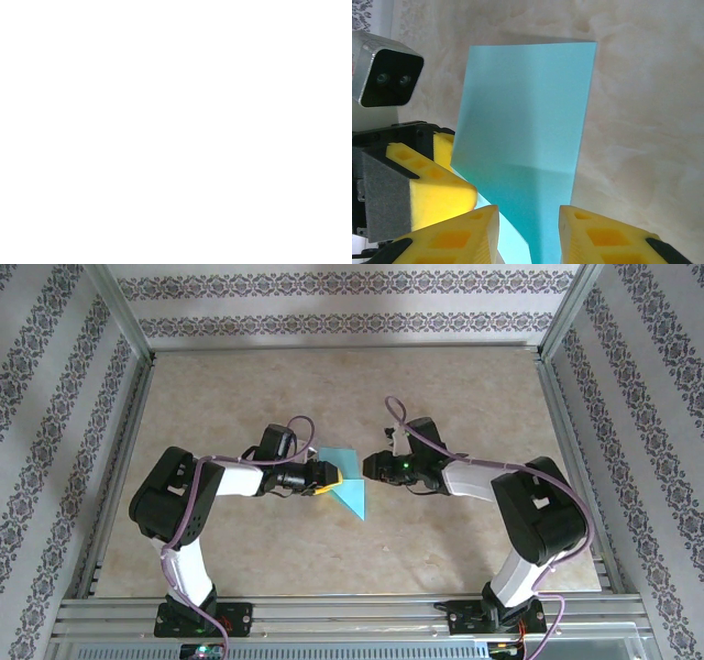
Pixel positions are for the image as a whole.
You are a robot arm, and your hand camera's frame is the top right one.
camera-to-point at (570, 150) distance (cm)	14.0
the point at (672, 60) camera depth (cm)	10.2
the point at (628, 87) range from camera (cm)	11.6
